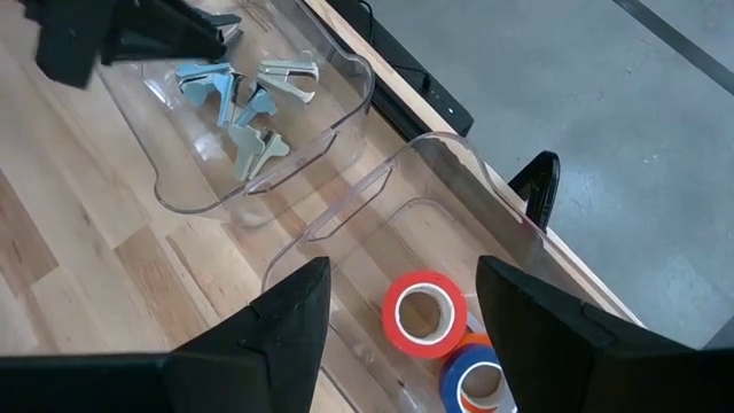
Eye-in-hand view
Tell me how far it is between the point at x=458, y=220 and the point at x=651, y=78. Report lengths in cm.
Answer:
142.1 cm.
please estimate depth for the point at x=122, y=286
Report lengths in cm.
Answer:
32.7 cm.
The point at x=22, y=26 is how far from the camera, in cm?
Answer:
40.4 cm.
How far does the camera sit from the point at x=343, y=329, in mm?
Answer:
312 mm.
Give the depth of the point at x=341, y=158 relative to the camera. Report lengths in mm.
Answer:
355 mm.
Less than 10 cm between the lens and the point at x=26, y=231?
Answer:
No.
